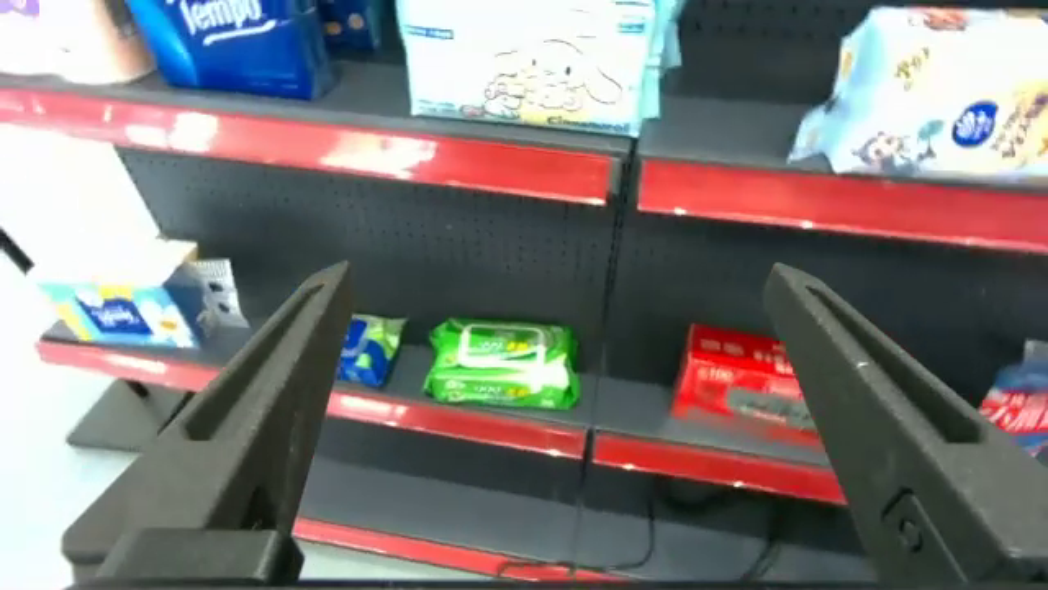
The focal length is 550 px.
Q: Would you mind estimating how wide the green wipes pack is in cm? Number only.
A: 11.3
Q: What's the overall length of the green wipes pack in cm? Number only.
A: 18.4
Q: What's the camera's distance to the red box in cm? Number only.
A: 66.4
